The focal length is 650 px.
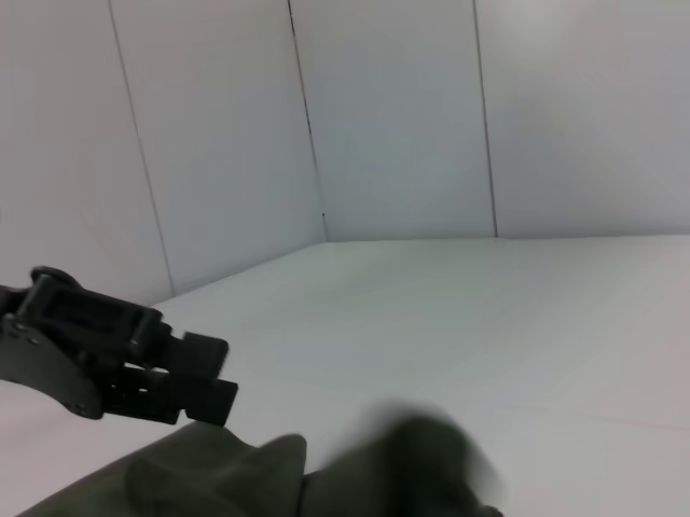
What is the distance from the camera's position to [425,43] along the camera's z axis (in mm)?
1086

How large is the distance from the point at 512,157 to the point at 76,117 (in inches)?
25.87

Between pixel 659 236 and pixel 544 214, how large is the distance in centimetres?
16.9

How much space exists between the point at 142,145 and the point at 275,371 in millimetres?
533

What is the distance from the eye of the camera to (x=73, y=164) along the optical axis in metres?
0.94

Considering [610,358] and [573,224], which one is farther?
[573,224]

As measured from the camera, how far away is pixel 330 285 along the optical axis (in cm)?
97.1

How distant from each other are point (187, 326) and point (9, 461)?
34.5 cm

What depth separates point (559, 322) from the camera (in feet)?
2.17

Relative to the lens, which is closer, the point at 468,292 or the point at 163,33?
the point at 468,292

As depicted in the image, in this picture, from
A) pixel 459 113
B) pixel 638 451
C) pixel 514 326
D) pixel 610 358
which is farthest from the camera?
pixel 459 113

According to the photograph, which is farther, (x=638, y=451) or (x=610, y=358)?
(x=610, y=358)

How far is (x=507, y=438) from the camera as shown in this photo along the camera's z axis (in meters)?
0.45

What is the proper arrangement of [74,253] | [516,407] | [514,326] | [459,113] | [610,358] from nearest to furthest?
[516,407], [610,358], [514,326], [74,253], [459,113]

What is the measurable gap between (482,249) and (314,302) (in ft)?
1.02

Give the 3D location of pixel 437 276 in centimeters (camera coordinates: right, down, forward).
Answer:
(12.2, 2.1, 93.0)

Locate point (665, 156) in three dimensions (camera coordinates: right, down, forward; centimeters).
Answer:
(43.1, -14.4, 90.5)

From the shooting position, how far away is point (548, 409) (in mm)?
481

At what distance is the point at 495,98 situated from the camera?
103.4cm

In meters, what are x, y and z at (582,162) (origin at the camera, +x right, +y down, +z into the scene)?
(0.343, -0.148, 0.976)

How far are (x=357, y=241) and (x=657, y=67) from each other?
611mm

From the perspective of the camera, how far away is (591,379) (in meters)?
0.52

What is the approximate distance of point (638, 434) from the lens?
42.8 cm
